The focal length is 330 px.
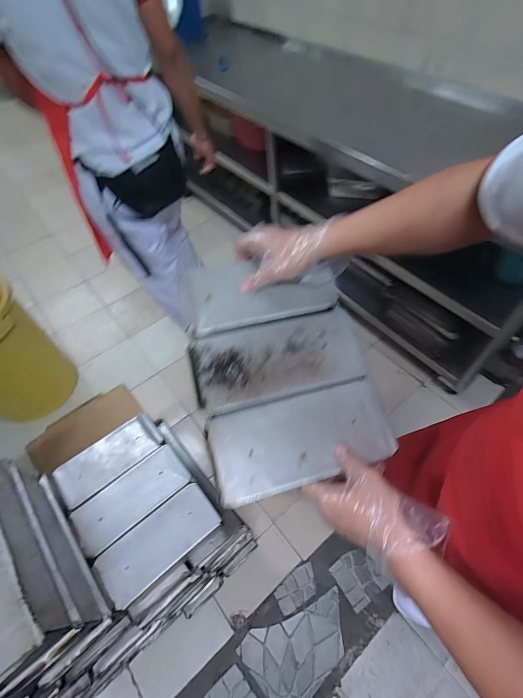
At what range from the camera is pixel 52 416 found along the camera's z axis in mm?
1614

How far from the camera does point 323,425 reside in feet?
1.415

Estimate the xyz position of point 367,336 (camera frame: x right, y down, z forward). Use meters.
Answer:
(0.555, -0.057, 1.665)

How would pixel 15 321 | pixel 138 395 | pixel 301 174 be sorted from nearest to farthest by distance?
pixel 15 321, pixel 138 395, pixel 301 174

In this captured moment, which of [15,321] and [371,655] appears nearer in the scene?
[371,655]

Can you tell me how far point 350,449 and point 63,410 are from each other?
1.636 m

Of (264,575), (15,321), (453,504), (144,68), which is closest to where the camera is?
(453,504)

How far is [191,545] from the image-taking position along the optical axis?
664 millimetres

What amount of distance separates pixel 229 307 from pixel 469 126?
1.425 m

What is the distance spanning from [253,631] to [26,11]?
168.2cm

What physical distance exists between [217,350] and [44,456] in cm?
148.2

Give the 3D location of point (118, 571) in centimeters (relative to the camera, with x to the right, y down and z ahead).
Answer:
(-28.4, 44.5, 64.1)

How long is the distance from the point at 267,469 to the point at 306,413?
9.1 cm

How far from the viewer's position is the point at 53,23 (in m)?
0.755

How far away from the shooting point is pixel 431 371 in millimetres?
1491

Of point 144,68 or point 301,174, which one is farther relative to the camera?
point 301,174

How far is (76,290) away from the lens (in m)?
2.228

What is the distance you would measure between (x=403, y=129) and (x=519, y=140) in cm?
130.6

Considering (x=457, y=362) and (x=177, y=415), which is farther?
(x=177, y=415)

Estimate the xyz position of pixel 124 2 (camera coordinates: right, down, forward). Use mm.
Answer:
(-306, -778, 815)

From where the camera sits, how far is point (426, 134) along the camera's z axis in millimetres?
1349

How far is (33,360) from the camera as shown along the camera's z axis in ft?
4.721

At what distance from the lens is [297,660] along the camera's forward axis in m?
0.966
